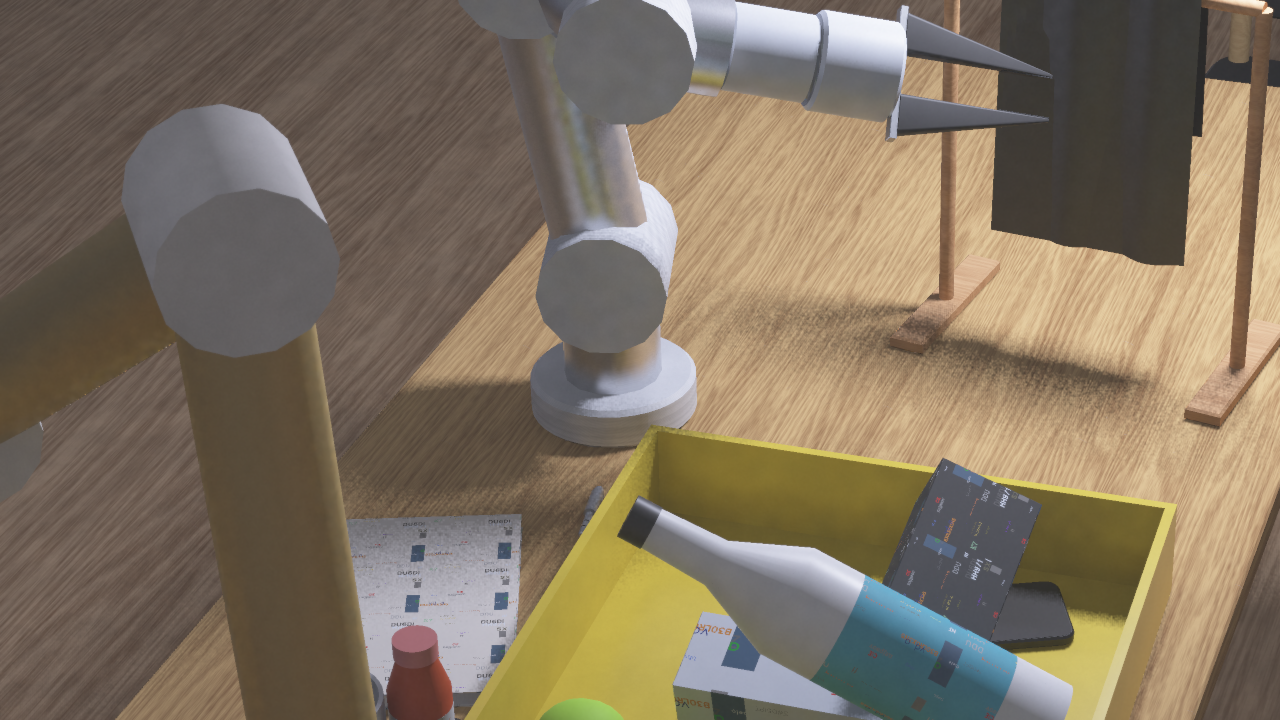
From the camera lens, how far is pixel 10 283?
179.75 inches

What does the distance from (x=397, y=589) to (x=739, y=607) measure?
1.296ft

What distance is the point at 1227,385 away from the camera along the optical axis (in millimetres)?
2397

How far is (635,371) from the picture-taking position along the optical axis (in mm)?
2369

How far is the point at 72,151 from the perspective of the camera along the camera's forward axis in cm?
495.3

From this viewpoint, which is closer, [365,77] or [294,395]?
[294,395]

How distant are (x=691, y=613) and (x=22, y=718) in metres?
1.667

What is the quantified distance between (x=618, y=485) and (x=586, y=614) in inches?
4.05

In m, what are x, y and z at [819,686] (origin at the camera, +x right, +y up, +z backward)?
(0.119, -0.216, -1.968)

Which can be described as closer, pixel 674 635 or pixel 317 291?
pixel 317 291

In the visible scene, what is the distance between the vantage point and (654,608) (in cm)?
217.5

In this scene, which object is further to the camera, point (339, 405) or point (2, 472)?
point (339, 405)

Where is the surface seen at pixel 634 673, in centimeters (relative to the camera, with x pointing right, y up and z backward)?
(-0.4, -22.2, -210.8)

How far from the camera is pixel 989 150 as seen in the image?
9.183 feet

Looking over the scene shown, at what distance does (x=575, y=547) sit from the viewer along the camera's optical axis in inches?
83.42

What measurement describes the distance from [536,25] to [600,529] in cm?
37.6

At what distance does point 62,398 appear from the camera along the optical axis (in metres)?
1.529

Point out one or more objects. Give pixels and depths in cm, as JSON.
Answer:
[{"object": "bottle", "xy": [850, 629], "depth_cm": 186.1}, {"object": "box", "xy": [962, 547], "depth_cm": 199.3}]
